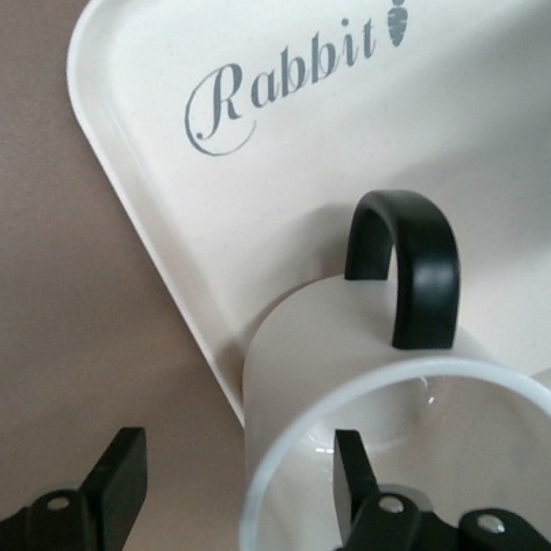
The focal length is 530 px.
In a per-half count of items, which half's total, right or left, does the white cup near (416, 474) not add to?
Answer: Left
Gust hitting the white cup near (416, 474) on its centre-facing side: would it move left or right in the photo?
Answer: Right
